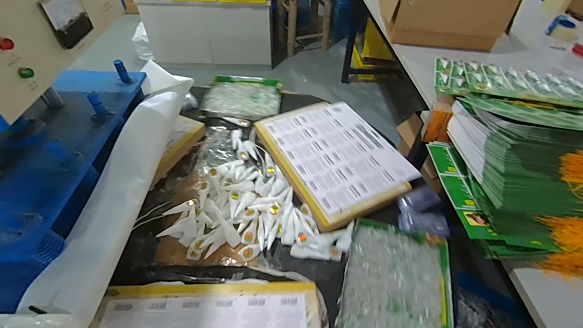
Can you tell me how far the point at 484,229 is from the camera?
638mm

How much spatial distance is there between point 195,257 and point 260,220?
16.1 centimetres

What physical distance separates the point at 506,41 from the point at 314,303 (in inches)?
58.80

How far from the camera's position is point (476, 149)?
70.1 centimetres

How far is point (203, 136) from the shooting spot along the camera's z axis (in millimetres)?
909

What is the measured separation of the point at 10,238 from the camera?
0.424 metres

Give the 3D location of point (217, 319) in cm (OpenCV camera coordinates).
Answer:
(-13.4, 28.4, 53.3)

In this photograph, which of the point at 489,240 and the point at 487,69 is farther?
the point at 487,69

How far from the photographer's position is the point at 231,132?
92.0cm

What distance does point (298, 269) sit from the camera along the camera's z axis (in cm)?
63.6

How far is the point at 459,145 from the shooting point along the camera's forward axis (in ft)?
2.514

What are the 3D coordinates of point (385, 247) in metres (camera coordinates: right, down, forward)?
(0.217, 0.192, 0.672)

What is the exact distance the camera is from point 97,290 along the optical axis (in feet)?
1.517

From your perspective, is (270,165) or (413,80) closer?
(270,165)

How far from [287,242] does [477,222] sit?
42.9 centimetres

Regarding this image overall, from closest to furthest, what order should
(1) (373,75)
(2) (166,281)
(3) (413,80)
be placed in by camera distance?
1. (2) (166,281)
2. (3) (413,80)
3. (1) (373,75)

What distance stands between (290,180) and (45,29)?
1.835 ft

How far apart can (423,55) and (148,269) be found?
4.112 feet

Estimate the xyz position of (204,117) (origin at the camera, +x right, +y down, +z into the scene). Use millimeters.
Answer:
(-282, -151, 952)

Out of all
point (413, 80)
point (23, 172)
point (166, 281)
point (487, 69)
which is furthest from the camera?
point (413, 80)

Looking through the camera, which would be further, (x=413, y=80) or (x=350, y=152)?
(x=413, y=80)

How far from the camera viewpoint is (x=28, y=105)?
0.354m

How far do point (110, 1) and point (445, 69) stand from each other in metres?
1.024
